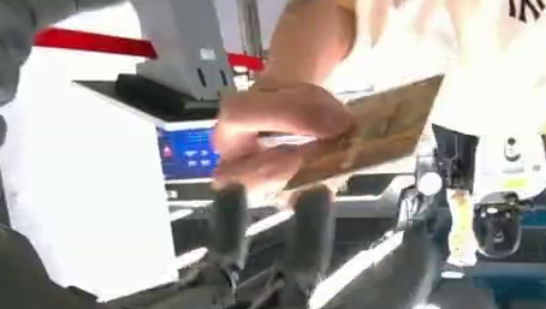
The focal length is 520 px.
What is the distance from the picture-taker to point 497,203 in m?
1.899

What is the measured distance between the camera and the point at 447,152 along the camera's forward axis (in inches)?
77.56

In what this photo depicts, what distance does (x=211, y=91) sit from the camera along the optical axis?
56.45 inches

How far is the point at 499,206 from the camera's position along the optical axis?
1.909m

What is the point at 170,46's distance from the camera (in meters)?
1.382
